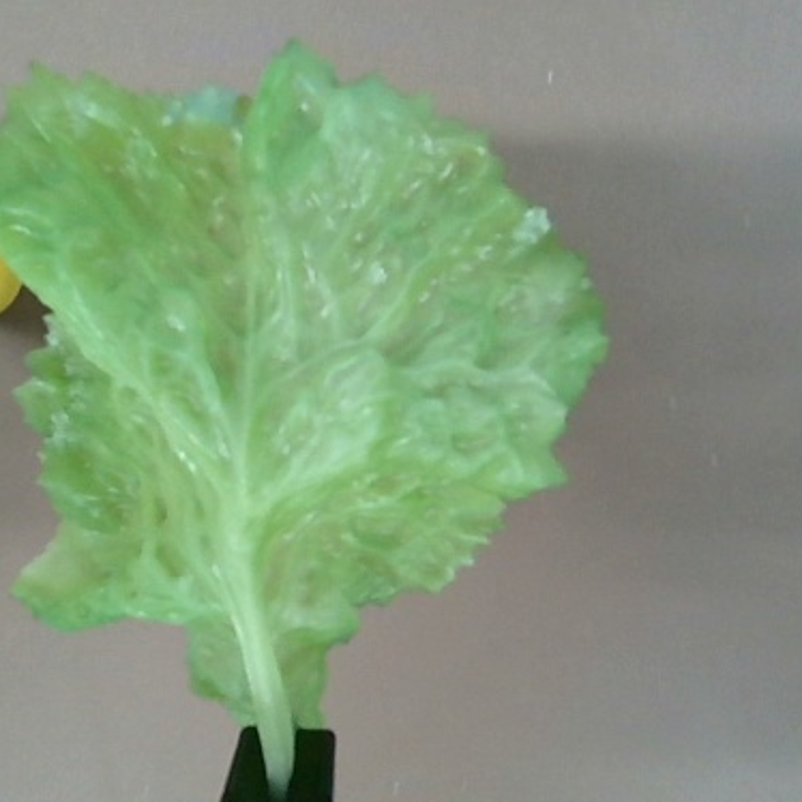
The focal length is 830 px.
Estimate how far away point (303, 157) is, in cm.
14.8
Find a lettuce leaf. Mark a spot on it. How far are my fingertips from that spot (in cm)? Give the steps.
Where the fingertips would meet: pixel (291, 779), depth ≈ 16.4 cm
Lettuce leaf: pixel (324, 346), depth ≈ 15.1 cm
Forward = object depth − fingertip depth = 15.1 − 16.4 = -1.3 cm
Right of the fingertips ≈ 0.7 cm
Down from the fingertips ≈ -8.4 cm
Distance = √(forward² + right² + down²) = √((-1.3)² + 0.7² + (-8.4)²) = 8.5 cm
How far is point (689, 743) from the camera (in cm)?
37.3
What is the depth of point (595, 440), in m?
0.304
